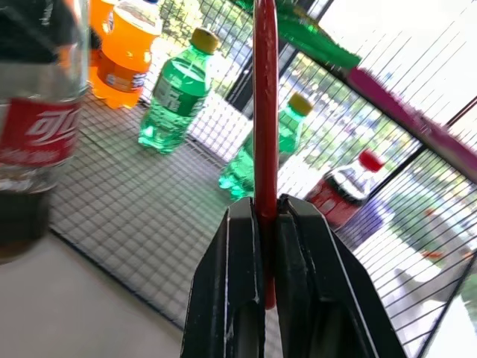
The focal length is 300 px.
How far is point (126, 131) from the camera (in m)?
0.374
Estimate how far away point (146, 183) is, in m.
0.328
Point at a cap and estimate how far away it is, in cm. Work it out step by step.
Pixel: (204, 40)
Opposite edges: (192, 34), (217, 46)
Size in the image = √((217 - 192)² + (46 - 34)²) = 28 px
Real size ≈ 2.9 cm
Distance from the camera = focal length · real size / size in the image = 300 · 2.9 / 28 = 31.1 cm
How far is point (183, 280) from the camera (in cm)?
25.9
